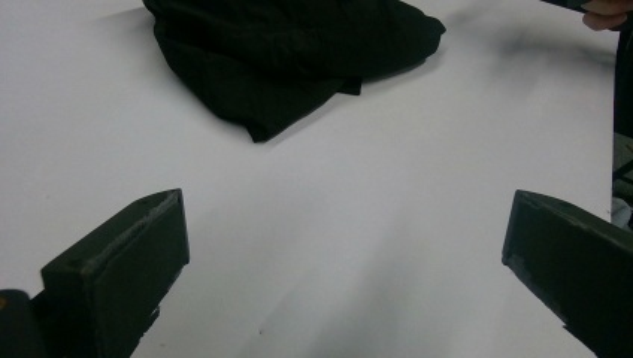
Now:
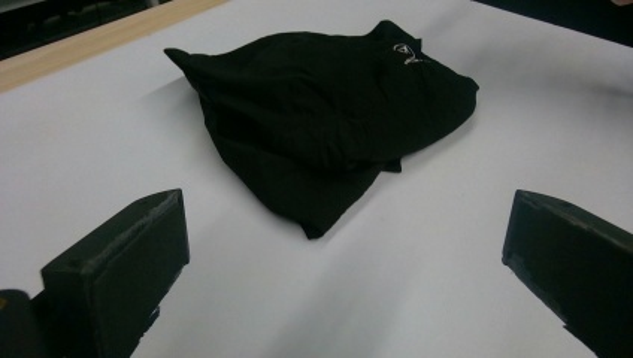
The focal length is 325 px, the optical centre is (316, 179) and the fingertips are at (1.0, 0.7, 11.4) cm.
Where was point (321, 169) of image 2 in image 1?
[270, 70]
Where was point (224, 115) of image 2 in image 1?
[174, 22]
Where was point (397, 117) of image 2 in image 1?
[356, 34]
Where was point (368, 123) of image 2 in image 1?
[323, 33]
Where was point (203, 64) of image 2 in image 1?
out of view
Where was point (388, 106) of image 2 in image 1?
[347, 23]
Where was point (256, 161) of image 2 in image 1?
[202, 61]
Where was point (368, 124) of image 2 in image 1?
[323, 34]
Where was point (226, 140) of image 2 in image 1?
[172, 41]
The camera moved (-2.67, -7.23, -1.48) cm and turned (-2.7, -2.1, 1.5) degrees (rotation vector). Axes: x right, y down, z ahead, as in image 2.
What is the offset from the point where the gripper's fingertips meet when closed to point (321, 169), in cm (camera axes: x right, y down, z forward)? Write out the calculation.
In image 1: (270, 70)
Lens distortion: small
Without the rotation = (270, 70) rotated by (2.7, 2.1, -1.5) degrees = (278, 54)
Parallax in y = 54 − 169 = -115 px
Pixels from centre = 54 − 179 = -125 px
Depth = (focal length × move down − pixels from centre × move ahead) / parallax = (325 × (-7.23) − (-125) × (-1.48)) / (-115) = (-2349.75 − 185) / (-115) = -2534.75 / (-115) = 22.0 cm
Right of the camera = (x − centre x) × depth / focal length = (321 − 316) × 22.0 / 325 = 0.3 cm
Down from the camera = (y − centre y) × depth / focal length = (169 − 179) × 22.0 / 325 = -0.7 cm
From the fingertips = (right, down, depth) − fingertips = (0.3, -0.7, 22.0) − (1.0, 0.7, 11.4) = (-0.7, -1.4, 10.6) cm
Is that point where the fingertips would close? no
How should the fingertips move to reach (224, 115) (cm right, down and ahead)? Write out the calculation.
In image 1: (174, 22)
Lens distortion: small
Without the rotation = (174, 22) rotated by (2.7, 2.1, -1.5) degrees = (181, 9)
Parallax in y = 9 − 115 = -106 px
Pixels from centre = 9 − 179 = -170 px
Depth = (focal length × move down − pixels from centre × move ahead) / parallax = (325 × (-7.23) − (-170) × (-1.48)) / (-106) = (-2349.75 − 251.6) / (-106) = -2601.35 / (-106) = 24.5 cm
Right of the camera = (x − centre x) × depth / focal length = (224 − 316) × 24.5 / 325 = -6.9 cm
Down from the camera = (y − centre y) × depth / focal length = (115 − 179) × 24.5 / 325 = -4.8 cm
From the fingertips = (right, down, depth) − fingertips = (-6.9, -4.8, 24.5) − (1.0, 0.7, 11.4) = (-7.9, -5.5, 13.1) cm
Is that point where the fingertips would close? no
